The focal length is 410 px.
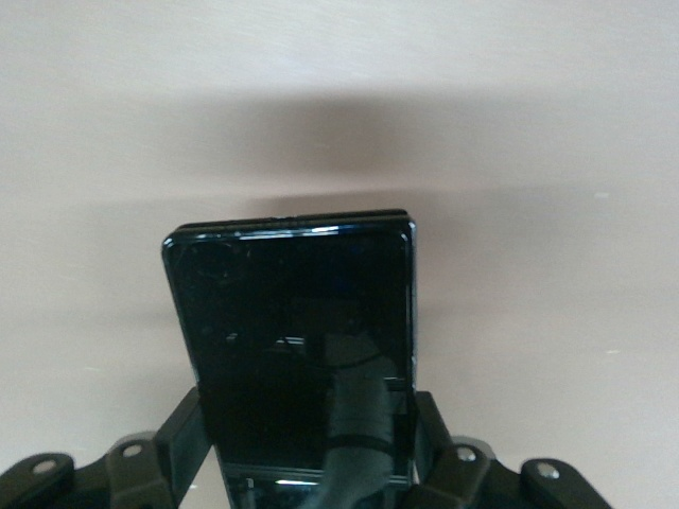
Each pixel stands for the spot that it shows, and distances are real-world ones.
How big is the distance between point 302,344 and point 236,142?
9.1cm

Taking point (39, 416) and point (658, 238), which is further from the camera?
point (39, 416)

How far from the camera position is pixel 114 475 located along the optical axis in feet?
0.333

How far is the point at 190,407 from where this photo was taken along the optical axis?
0.135 meters

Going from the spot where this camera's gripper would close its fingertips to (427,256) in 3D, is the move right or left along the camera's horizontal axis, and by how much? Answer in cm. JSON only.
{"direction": "right", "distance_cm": 5.0}

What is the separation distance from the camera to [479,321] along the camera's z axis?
201mm

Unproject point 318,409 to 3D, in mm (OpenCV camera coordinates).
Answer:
(-8, 50, 134)

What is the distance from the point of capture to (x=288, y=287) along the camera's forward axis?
118 mm

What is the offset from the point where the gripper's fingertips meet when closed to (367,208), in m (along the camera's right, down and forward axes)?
(0.022, -0.081, 0.017)

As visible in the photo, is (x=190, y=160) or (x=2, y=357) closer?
(x=190, y=160)

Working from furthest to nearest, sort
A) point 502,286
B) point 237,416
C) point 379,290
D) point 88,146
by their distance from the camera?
point 502,286
point 88,146
point 237,416
point 379,290

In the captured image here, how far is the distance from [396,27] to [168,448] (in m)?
0.160

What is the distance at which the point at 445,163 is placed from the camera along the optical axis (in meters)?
0.172

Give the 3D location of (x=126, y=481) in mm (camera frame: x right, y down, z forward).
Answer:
(-52, 55, 99)

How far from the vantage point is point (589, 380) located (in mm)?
217

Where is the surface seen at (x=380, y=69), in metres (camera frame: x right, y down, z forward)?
(0.015, -0.072, 0.157)

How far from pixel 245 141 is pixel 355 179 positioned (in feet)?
0.158

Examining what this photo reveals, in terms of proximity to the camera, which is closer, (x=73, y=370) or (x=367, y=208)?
(x=367, y=208)

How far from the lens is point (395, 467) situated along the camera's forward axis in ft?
0.461

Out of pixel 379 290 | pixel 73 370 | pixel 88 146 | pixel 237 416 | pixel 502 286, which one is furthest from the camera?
pixel 73 370

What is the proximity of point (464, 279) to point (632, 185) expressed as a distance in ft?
0.268

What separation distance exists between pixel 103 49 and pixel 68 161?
0.161ft

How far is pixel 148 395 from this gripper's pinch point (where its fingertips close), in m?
0.112

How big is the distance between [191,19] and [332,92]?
0.190ft

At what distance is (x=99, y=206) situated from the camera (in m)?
0.179

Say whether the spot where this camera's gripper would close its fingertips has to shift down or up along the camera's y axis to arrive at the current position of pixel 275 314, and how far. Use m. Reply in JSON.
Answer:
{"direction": "up", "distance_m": 0.042}

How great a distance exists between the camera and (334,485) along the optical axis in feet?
0.474
